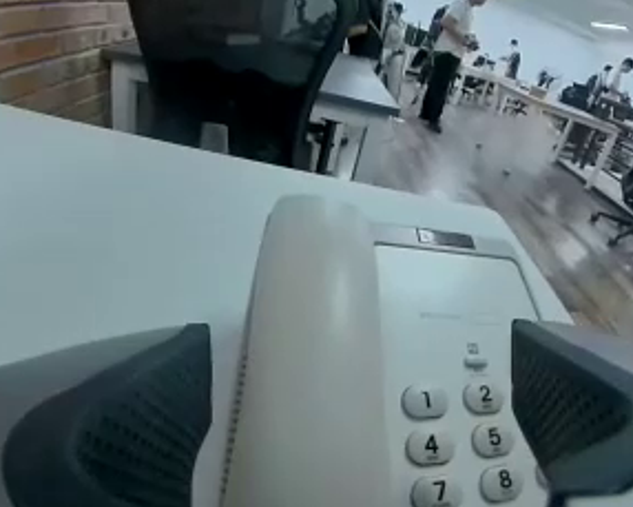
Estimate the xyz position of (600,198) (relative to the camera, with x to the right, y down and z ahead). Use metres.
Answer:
(2.838, -0.402, 2.640)

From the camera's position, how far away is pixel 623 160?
275.9 cm

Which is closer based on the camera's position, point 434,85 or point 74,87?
point 74,87

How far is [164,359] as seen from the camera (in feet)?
0.256

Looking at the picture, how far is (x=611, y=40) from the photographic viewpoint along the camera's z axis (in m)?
3.048

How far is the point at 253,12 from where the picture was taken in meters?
0.557

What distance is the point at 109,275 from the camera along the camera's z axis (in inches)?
8.86

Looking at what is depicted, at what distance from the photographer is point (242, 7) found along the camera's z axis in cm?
54.9

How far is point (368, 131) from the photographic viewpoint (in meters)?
0.840

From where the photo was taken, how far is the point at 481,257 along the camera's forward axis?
19.4 cm

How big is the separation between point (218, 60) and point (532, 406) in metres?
0.786

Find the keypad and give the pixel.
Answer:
(461,459)

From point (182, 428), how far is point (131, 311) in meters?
0.150

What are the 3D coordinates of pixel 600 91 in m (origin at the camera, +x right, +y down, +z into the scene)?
(3.356, -1.732, 2.768)

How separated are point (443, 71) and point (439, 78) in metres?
0.096

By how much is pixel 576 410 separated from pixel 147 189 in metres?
0.341

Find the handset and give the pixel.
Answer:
[304,477]

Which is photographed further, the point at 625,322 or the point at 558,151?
the point at 558,151

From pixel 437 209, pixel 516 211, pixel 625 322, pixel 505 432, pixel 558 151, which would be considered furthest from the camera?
pixel 558 151

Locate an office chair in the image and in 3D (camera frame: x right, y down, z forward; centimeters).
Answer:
(231, 34), at (-19.5, -44.6, 59.9)
